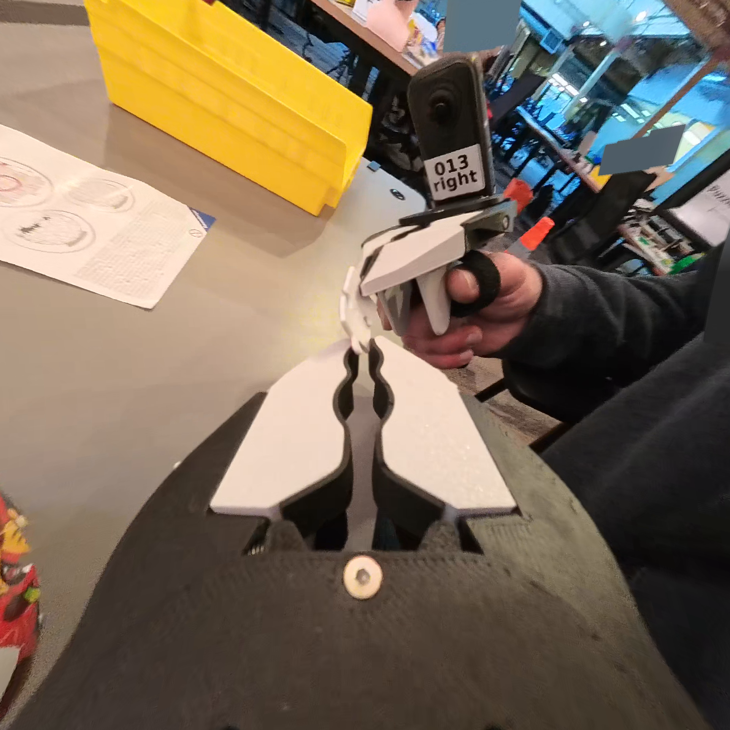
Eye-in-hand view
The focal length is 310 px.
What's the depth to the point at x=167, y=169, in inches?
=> 13.5 in.
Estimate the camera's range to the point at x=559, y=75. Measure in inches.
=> 191.6 in.
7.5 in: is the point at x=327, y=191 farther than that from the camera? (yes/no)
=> Yes.
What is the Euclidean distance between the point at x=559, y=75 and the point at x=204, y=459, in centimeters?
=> 736.0 cm.
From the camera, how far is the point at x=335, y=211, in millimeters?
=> 464 mm.
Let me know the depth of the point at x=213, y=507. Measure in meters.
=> 0.063 m.
